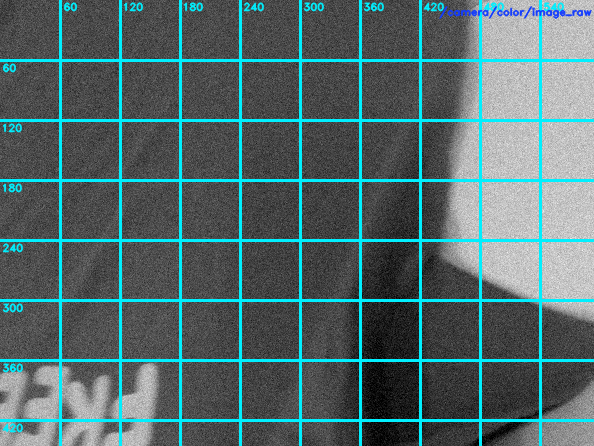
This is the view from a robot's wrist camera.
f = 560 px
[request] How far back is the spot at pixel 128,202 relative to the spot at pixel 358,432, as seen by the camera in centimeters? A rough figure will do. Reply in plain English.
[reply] The camera's distance to the spot at pixel 128,202 is greater than its distance to the spot at pixel 358,432 by 16 cm.
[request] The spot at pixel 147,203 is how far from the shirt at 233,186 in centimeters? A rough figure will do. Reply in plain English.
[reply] The shirt at 233,186 and the spot at pixel 147,203 sit about 7 cm from each other.
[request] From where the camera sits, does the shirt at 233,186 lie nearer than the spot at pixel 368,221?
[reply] no
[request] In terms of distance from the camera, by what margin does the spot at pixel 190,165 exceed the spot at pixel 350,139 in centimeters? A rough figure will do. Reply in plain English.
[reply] Relative to the spot at pixel 350,139, the spot at pixel 190,165 is further back by 6 cm.
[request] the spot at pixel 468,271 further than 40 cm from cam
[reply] no
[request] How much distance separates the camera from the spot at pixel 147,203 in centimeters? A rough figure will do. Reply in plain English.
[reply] The z-distance from the camera to the spot at pixel 147,203 is 38 cm.
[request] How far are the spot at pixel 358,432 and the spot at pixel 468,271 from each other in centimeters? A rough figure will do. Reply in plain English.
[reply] The spot at pixel 358,432 and the spot at pixel 468,271 are 8 cm apart.
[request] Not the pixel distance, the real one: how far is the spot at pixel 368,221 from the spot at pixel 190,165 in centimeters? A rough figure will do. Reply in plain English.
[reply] Measured in 3D, the distance from the spot at pixel 368,221 to the spot at pixel 190,165 is 15 cm.
